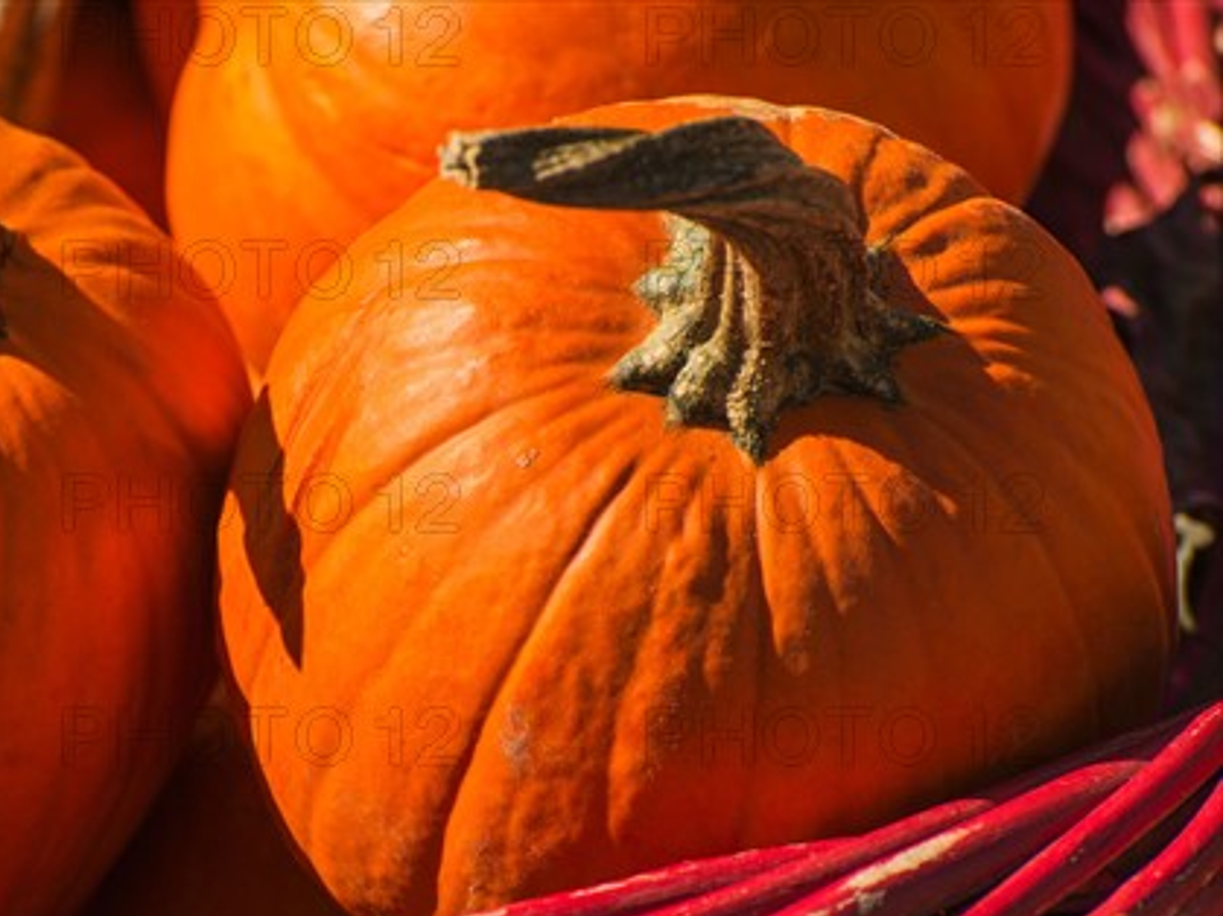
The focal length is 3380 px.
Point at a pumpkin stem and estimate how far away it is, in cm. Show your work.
Pixel: (722, 264)
Edge pixels: (453, 135), (897, 392)
Span in the image = sqrt((897 - 453)^2 + (392 - 135)^2) = 513 px
Actual span: about 10.1 cm
Distance from the camera = focal length * actual span / span in the image = 3380 * 10.1 / 513 = 66.5 cm
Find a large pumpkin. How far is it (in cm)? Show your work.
Pixel: (693, 529)
Edge pixels: (229, 651), (1131, 371)
Span in the image = sqrt((1131 - 229)^2 + (651 - 371)^2) = 944 px
Actual span: about 18.9 cm
Distance from the camera = focal length * actual span / span in the image = 3380 * 18.9 / 944 = 67.7 cm
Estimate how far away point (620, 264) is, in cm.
69.5
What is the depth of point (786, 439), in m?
0.672
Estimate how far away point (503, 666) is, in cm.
66.8
